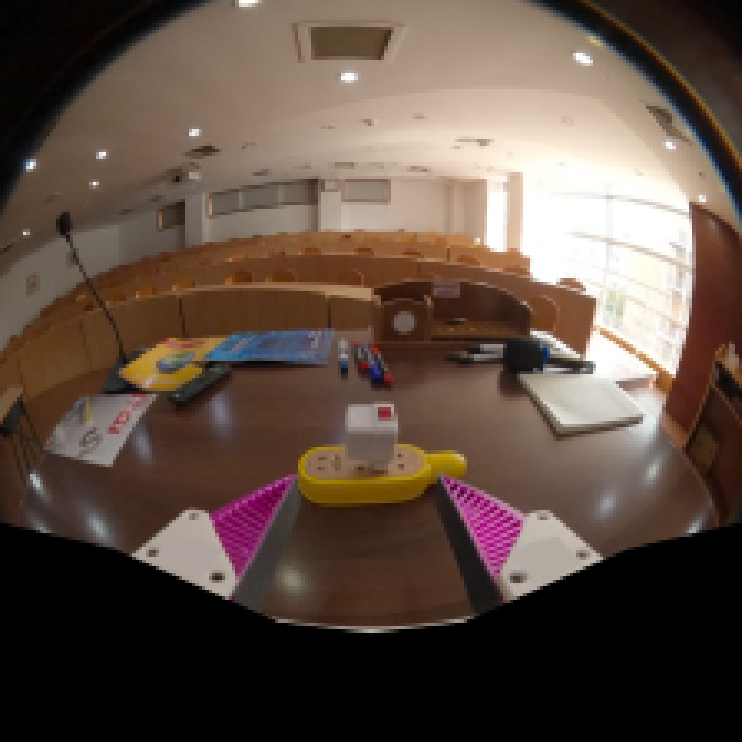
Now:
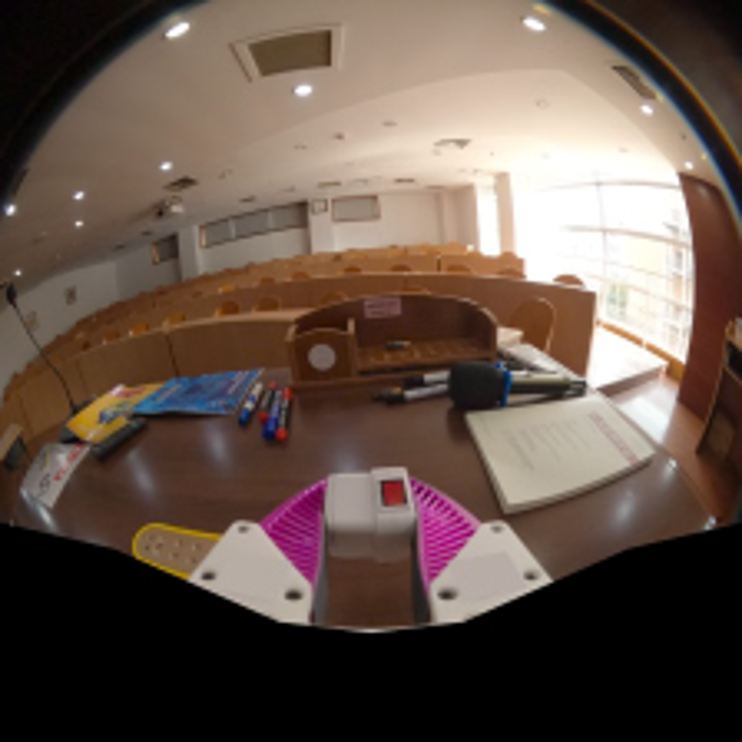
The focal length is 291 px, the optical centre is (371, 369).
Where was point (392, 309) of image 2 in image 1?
[453, 292]
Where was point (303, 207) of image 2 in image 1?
[313, 184]
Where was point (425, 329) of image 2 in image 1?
[476, 311]
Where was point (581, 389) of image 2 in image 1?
[591, 369]
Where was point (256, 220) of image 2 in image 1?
[266, 193]
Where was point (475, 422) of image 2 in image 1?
[527, 379]
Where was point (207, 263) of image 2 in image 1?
[211, 232]
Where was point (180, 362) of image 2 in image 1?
[190, 325]
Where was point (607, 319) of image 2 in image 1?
[604, 325]
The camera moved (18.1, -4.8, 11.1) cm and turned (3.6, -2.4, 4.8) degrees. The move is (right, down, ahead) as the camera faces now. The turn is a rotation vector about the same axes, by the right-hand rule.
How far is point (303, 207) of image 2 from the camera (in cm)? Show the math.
Same point in image 1: (313, 184)
Lens distortion: too large to triangulate
Estimated depth ≈ 611.9 cm
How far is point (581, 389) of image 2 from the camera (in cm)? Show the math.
Same point in image 1: (591, 369)
Lens distortion: too large to triangulate
Estimated depth ≈ 42.4 cm
